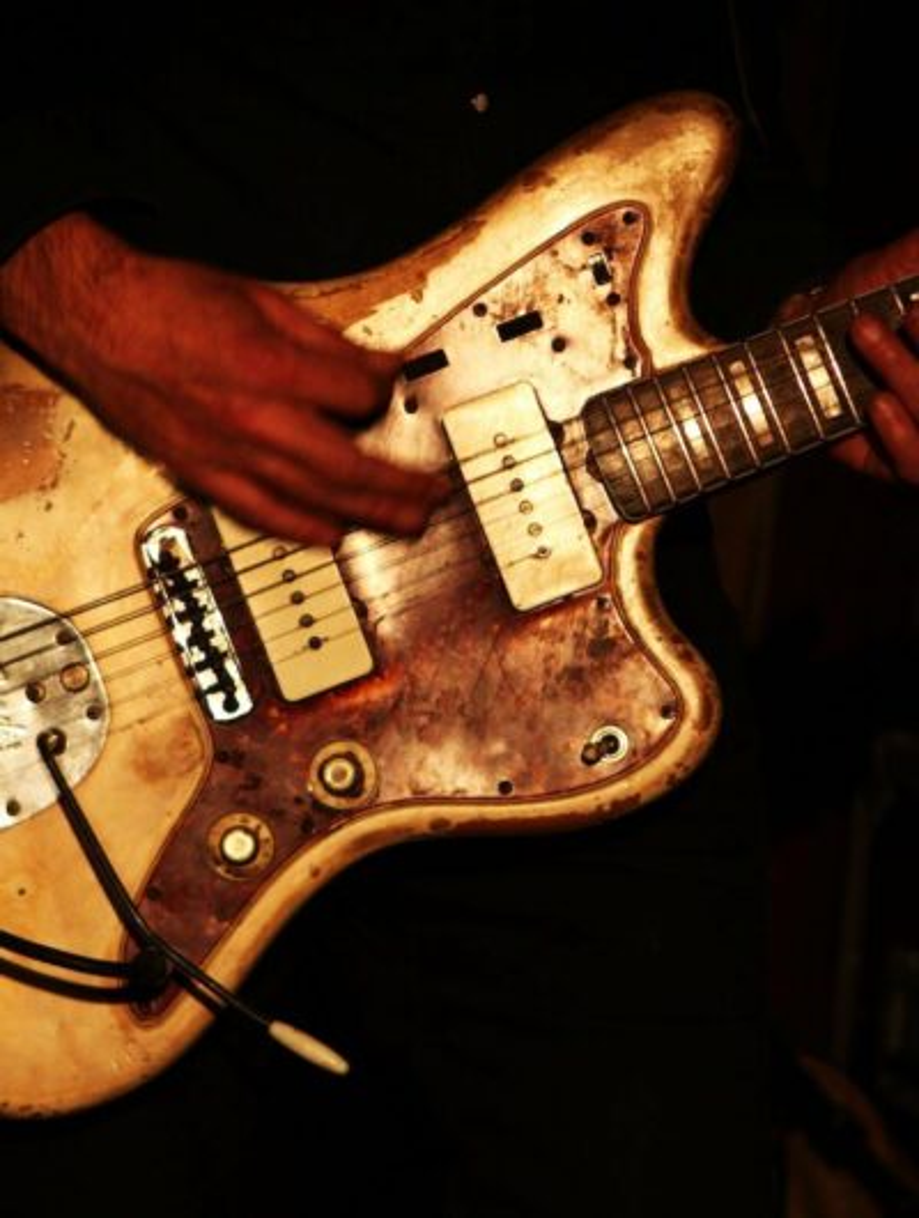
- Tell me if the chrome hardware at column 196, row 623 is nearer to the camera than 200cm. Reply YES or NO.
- YES.
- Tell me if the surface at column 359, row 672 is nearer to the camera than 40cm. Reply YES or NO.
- NO.
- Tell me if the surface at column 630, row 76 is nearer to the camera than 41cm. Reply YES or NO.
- NO.
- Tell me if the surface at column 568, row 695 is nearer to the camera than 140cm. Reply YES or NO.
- YES.
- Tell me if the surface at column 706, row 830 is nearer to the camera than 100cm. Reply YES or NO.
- YES.
